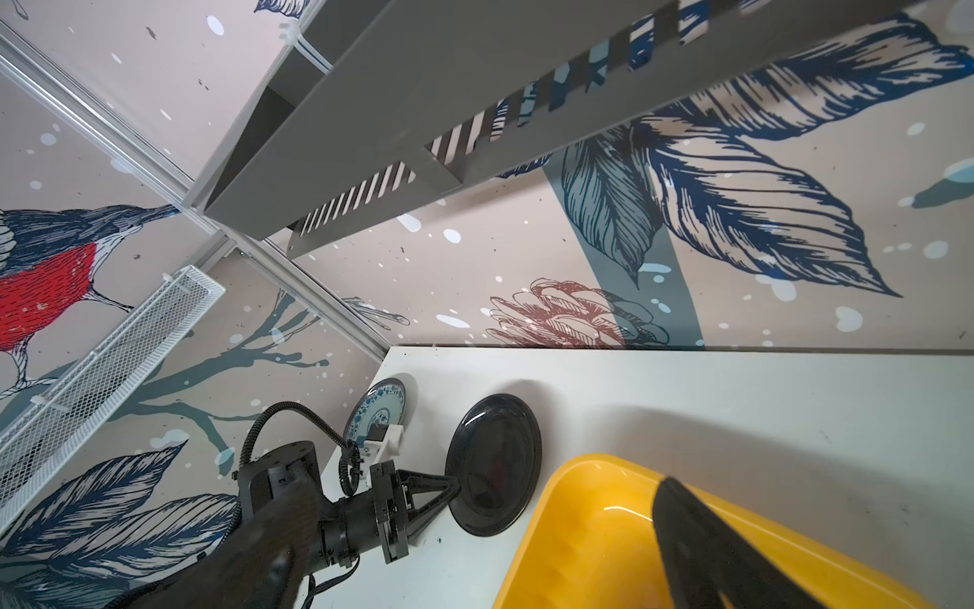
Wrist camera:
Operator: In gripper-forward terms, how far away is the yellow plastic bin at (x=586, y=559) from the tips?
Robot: 121 millimetres
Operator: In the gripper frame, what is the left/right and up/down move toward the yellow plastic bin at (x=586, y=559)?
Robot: 93 millimetres right and 253 millimetres down
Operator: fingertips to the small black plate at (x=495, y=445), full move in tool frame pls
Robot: 12 millimetres right, 267 millimetres down and 257 millimetres forward
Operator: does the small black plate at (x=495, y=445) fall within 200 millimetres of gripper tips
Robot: No
